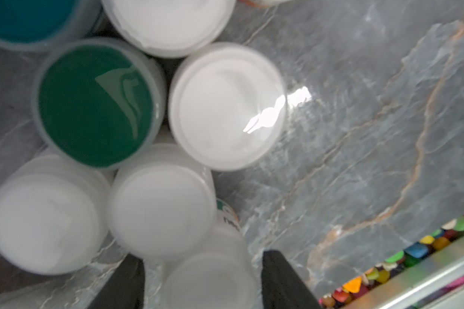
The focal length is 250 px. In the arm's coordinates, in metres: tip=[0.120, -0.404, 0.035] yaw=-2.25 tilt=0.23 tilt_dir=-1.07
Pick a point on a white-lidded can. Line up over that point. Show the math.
White-lidded can: at (210, 292)
Spot straight below the gripper: (200, 263)
Error right in the picture: about 0.002 m
Error up in the picture: about 0.000 m
Picture right, in the arm's axes = (cos(yaw), sin(yaw)) = (cos(-2.25), sin(-2.25)) = (-0.628, -0.778)
Picture up, in the arm's axes = (-sin(yaw), cos(yaw)) = (0.778, -0.628)
Move = error right * picture right + error up * picture up = 0.002 * (-0.628, -0.778) + 0.000 * (0.778, -0.628) = (-0.001, -0.002) m
Target = tip + move = (0.120, -0.404) + (-0.001, -0.002) = (0.119, -0.406) m
Length of the move = sqrt((-0.001)^2 + (-0.002)^2) = 0.002 m
Lined up before moving (within 0.02 m)? 0.002 < 0.02, so yes
